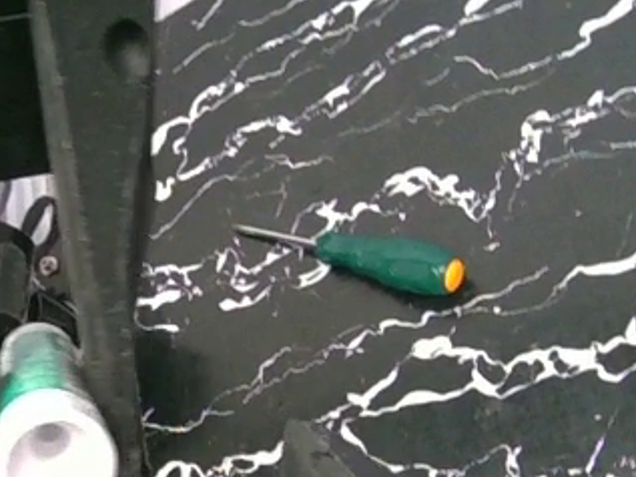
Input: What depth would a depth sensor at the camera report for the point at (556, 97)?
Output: 0.53 m
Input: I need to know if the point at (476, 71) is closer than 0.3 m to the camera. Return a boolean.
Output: false
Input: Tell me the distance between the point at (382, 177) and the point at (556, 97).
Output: 0.10 m
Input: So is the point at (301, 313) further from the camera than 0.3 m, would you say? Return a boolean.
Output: true
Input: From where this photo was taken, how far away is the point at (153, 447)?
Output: 0.53 m
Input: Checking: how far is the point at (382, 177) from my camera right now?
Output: 0.55 m
